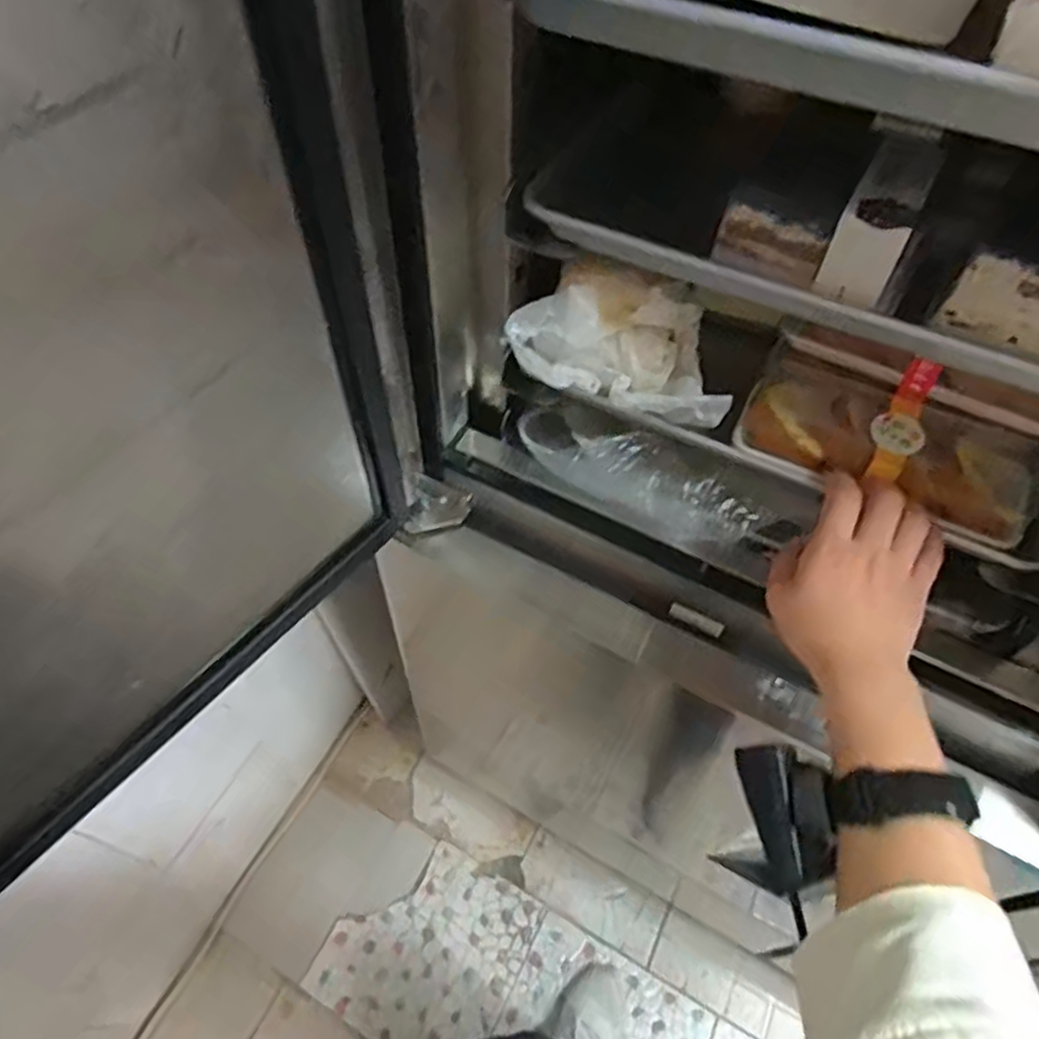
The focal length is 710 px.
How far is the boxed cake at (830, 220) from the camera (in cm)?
41.8
